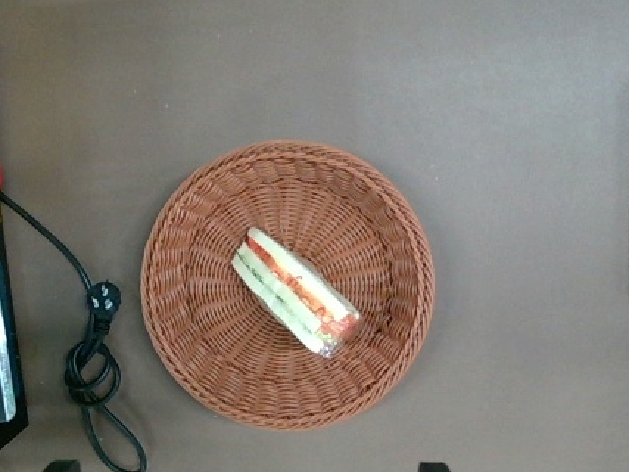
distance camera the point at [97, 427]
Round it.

Roughly 63 centimeters from the viewpoint.

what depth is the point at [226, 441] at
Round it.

64 centimeters.

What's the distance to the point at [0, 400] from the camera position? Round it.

I'd estimate 52 centimeters.

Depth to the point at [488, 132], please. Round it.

Maybe 61 centimeters.

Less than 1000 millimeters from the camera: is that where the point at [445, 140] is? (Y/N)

Y

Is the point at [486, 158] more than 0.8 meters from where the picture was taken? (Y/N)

N

